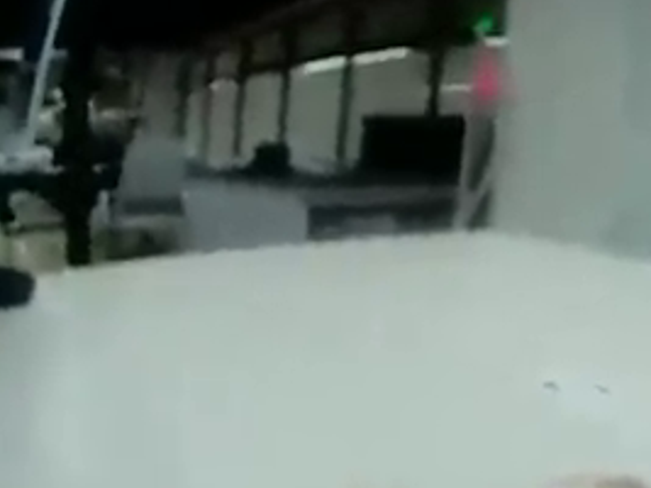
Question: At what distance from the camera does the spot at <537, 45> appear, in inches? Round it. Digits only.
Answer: 102

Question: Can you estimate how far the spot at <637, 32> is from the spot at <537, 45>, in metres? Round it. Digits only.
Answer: 0.60

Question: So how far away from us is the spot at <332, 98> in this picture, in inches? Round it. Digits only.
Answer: 170

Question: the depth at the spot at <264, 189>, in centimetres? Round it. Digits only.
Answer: 227

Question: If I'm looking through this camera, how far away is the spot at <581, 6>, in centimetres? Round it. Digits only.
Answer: 235

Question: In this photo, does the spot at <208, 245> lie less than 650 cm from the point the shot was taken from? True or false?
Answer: True

